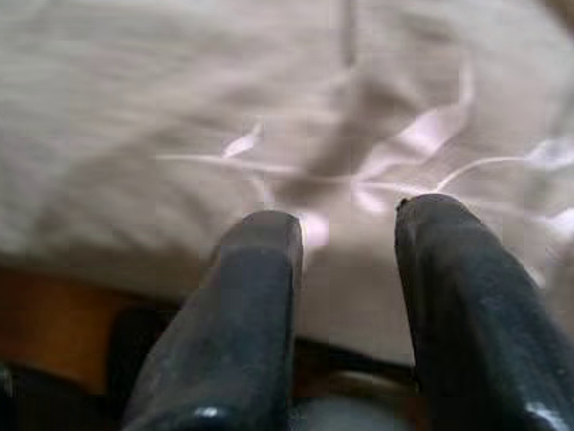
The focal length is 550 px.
[request] Do you think the surface at x=501, y=183 or the surface at x=62, y=244 is closer to the camera?
[reply] The surface at x=501, y=183.
[request] how far is the surface at x=209, y=149 from the surface at x=467, y=279 in real life
[reply] ~21.5 centimeters.
[request] Depth estimate for the surface at x=546, y=38, please.
[reply] ~25.3 centimeters.
[request] How far apart are the surface at x=546, y=38 and the surface at x=435, y=225 in real space, point to point?
[reply] ~21.9 centimeters.
[request] Need the closer of the surface at x=467, y=279 and the surface at x=397, y=44 to the camera.
[reply] The surface at x=467, y=279.
